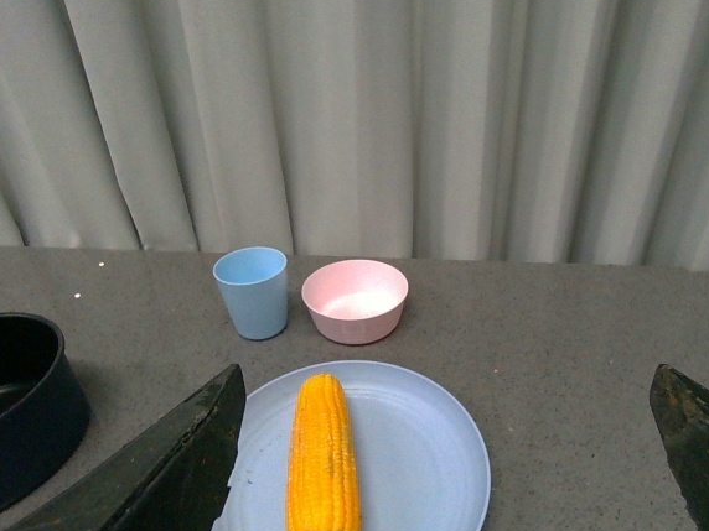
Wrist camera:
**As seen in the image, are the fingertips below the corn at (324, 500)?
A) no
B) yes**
A) no

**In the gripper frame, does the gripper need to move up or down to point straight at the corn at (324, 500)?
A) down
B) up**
A) down

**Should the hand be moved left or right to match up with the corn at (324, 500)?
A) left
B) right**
A) left

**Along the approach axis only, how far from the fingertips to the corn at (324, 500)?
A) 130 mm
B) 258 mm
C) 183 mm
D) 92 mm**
A) 130 mm

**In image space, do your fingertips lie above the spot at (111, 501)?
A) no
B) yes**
B) yes

